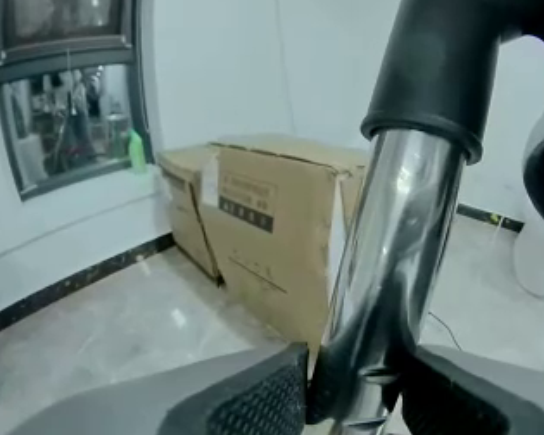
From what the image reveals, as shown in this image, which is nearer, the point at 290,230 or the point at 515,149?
the point at 290,230

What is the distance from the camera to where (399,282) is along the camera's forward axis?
3.21 inches

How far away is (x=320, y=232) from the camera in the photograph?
1.804ft

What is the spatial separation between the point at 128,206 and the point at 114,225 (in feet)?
0.378

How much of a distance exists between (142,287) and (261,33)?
1.502m

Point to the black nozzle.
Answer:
(487, 6)

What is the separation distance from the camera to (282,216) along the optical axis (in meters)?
0.624

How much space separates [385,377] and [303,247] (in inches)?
19.99

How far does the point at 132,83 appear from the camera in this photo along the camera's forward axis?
54.32 inches

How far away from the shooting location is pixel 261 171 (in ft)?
2.166

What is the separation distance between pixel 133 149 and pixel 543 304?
2.177 metres

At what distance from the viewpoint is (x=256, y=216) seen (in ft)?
2.276

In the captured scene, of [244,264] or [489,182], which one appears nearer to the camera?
[244,264]

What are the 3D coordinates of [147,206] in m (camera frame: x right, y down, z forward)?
(-0.650, -0.057, 1.385)

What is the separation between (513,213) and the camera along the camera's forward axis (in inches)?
50.77

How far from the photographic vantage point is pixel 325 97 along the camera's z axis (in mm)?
1855

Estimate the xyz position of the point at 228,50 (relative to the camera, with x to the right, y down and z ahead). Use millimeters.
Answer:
(-277, -899, 1335)

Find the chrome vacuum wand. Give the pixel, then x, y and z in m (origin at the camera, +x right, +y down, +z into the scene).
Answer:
[391, 263], at (0.041, 0.016, 0.083)
